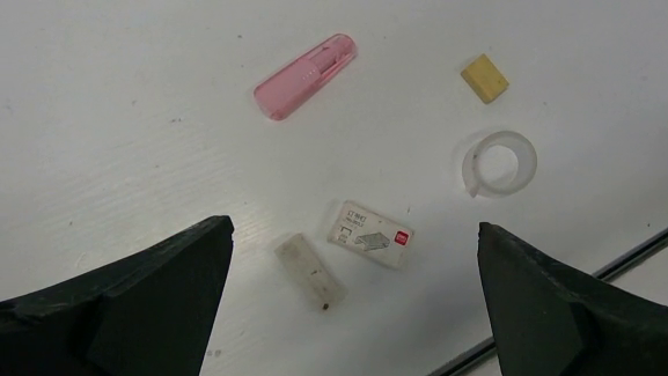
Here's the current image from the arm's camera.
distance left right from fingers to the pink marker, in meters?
left by 0.054 m
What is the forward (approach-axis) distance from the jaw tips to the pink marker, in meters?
around 0.170 m
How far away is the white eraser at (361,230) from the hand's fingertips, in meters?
around 0.164 m
